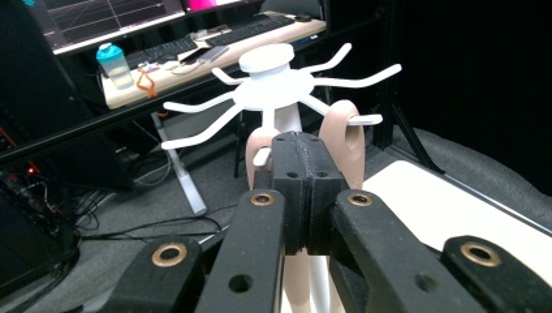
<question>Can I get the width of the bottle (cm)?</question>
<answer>8.5 cm</answer>
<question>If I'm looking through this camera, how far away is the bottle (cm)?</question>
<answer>103.0 cm</answer>
